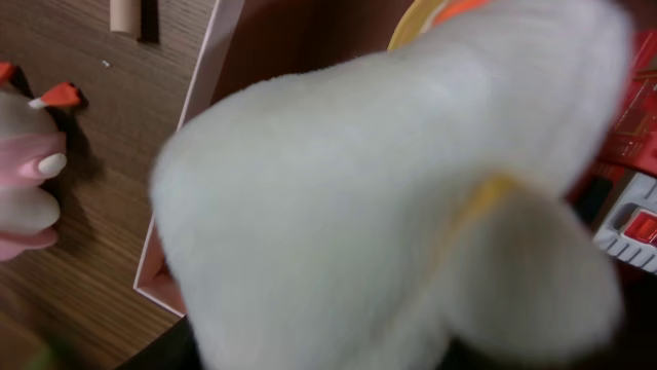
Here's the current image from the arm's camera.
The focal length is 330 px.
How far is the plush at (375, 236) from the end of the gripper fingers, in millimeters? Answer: 35 millimeters
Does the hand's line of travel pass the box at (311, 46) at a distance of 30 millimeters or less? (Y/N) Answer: N
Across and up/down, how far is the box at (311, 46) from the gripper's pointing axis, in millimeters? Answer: 8 millimeters left, then 64 millimeters up
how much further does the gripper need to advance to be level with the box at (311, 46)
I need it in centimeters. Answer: 11.8 centimeters
